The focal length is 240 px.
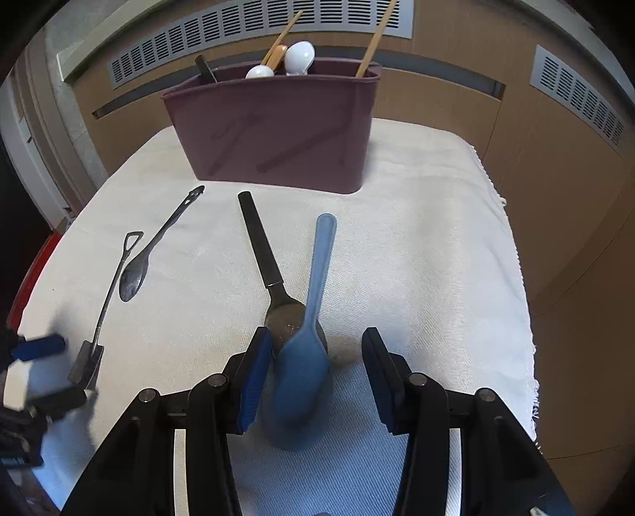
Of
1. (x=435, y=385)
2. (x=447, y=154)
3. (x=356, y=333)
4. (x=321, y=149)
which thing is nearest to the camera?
(x=435, y=385)

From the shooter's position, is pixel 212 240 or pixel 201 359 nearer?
pixel 201 359

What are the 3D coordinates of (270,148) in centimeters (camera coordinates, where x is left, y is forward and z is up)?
(3.7, 17.8, 9.8)

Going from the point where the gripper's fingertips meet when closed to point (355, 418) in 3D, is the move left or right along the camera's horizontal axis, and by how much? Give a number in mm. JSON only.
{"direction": "right", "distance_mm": 19}

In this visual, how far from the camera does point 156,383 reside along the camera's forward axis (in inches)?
4.55

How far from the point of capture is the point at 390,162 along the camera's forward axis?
0.760ft

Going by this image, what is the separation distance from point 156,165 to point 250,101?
21.2 centimetres

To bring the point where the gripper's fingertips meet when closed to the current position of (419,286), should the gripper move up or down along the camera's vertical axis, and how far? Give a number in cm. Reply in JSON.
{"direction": "up", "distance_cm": 2.6}

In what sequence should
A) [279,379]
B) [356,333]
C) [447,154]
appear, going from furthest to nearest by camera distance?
1. [447,154]
2. [356,333]
3. [279,379]

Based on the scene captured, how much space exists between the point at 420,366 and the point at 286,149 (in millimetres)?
180

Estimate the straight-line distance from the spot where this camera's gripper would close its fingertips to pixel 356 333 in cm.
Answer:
2.2

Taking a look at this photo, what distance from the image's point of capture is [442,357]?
119 mm

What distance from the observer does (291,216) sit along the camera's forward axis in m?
0.189

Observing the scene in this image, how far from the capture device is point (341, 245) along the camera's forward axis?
17.0cm

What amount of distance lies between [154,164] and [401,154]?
32.7 centimetres

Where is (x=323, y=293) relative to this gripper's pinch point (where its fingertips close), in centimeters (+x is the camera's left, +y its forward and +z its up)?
(-0.3, 2.0, 2.2)

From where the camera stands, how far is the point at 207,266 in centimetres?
16.4

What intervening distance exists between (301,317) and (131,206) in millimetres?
242

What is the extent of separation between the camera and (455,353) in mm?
119

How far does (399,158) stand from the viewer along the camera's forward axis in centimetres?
23.7

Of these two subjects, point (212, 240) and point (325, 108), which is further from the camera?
point (212, 240)

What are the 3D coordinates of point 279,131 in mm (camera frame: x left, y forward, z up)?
(27, 162, 105)

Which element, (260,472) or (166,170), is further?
(166,170)

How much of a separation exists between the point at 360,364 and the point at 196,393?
8.6 centimetres

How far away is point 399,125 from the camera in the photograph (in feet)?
0.962

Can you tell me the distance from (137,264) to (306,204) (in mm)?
154

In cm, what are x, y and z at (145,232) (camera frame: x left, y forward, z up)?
(16.2, 18.9, 3.6)
